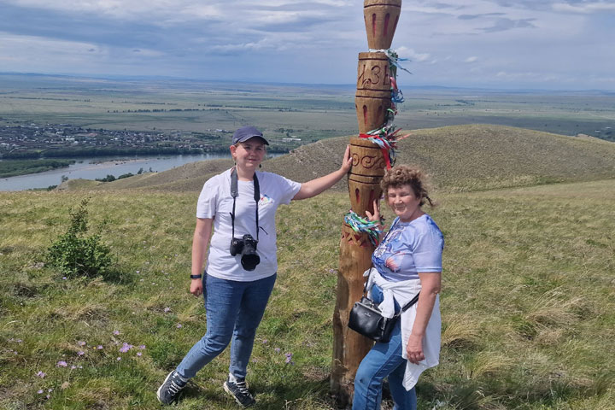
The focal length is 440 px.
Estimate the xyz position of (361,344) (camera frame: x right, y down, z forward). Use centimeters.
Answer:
(49, 127, 405)

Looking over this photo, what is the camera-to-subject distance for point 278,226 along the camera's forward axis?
12891 mm

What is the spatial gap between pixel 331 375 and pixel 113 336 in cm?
258

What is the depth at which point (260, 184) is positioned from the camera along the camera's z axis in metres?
3.84

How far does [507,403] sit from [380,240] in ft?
6.92

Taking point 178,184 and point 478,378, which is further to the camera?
point 178,184

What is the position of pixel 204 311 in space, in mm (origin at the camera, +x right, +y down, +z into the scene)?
(-1482, 1531, 6402)

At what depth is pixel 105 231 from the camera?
11031 millimetres

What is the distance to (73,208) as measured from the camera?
13.4 meters

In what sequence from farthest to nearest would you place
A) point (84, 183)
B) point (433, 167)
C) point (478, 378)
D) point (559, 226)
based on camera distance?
point (84, 183)
point (433, 167)
point (559, 226)
point (478, 378)

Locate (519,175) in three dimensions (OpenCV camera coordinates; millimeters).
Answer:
(26468, -3675, 55438)

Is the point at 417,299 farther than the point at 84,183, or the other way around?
the point at 84,183

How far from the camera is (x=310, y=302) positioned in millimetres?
7055

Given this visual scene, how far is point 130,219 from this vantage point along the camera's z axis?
12695 millimetres

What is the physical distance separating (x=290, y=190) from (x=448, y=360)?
2901 millimetres

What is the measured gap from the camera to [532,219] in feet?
45.0

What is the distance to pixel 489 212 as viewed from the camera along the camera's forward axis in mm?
15211

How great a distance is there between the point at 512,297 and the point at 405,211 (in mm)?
4704

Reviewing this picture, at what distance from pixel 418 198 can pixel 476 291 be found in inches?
189

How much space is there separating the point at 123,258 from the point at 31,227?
357 centimetres

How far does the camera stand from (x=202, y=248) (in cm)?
390

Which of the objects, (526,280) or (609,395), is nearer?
(609,395)

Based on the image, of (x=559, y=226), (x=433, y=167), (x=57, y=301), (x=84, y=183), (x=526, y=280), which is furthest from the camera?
(x=84, y=183)
